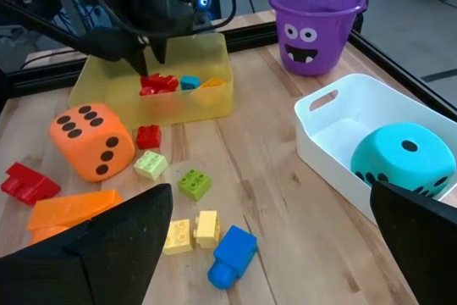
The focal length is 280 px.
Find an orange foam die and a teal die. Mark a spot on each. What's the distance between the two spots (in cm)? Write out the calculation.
Orange foam die: at (90, 139), depth ≈ 34.1 cm
Teal die: at (404, 161), depth ≈ 28.3 cm
Difference across the image ≈ 35.9 cm
Depth difference = 34.1 - 28.3 = 5.8 cm
Straight-line distance = √(difference across the image² + depth difference²) = √(35.9² + 5.8²) = 36.4 cm
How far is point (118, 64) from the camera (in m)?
0.55
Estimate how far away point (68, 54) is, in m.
0.64
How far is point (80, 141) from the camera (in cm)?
33.6
